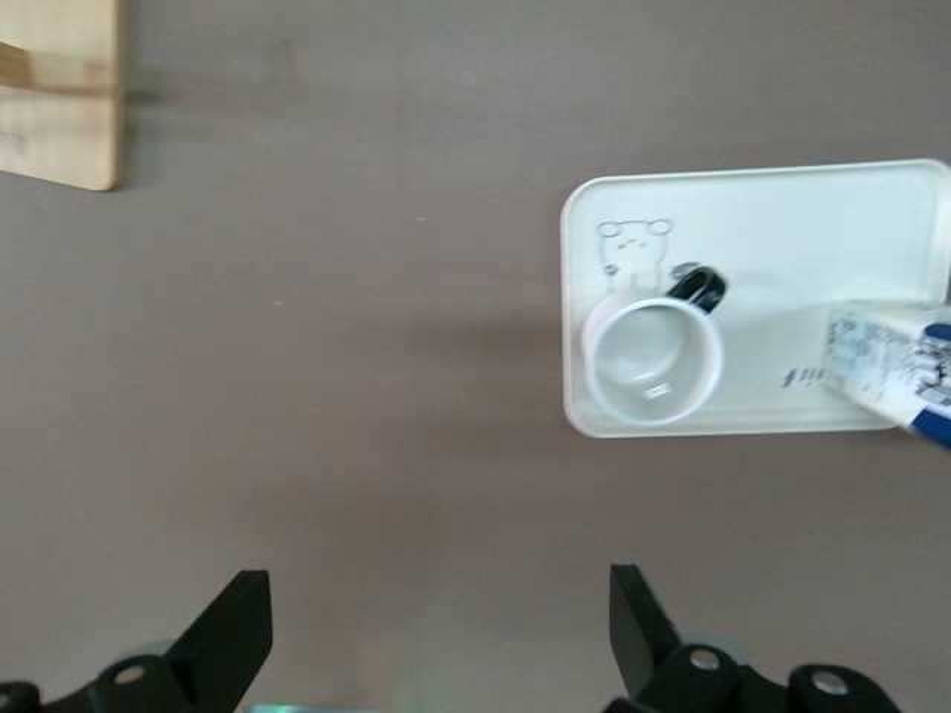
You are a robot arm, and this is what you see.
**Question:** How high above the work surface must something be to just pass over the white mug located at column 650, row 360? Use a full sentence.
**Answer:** The top of the white mug located at column 650, row 360 is 8.4 cm above the work surface.

